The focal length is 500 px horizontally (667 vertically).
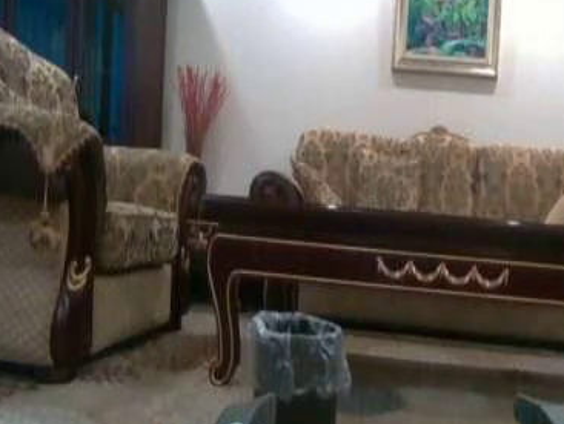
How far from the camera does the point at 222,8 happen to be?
4.030 m

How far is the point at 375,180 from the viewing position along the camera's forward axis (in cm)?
323.0

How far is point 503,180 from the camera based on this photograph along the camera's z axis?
10.447 ft

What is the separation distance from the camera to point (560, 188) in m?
3.057

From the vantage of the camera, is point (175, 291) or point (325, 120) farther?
point (325, 120)

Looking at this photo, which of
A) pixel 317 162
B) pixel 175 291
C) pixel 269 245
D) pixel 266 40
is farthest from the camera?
pixel 266 40

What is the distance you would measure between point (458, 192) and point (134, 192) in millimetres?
2014

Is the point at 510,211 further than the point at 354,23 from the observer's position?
No

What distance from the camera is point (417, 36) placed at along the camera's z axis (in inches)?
143.35

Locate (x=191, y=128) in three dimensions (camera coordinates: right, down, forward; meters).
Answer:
(-0.653, -0.463, 3.933)

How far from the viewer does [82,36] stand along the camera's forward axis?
12.641ft

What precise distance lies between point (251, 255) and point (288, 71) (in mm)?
2287

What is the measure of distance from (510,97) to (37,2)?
3435 millimetres

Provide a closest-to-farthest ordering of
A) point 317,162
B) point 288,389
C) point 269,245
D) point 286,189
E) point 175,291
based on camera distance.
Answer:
point 288,389
point 269,245
point 175,291
point 286,189
point 317,162

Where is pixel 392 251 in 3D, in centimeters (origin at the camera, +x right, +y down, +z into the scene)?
(37.7, 10.0, 166.1)

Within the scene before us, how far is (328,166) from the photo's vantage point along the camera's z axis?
3492 mm

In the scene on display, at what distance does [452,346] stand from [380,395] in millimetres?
980

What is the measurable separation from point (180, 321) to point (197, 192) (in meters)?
0.494

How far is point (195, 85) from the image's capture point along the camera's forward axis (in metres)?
3.942

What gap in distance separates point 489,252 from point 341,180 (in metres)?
1.917

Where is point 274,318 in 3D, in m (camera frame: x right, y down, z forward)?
(-0.016, 0.214, 1.346)

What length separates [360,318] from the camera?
9.277 feet
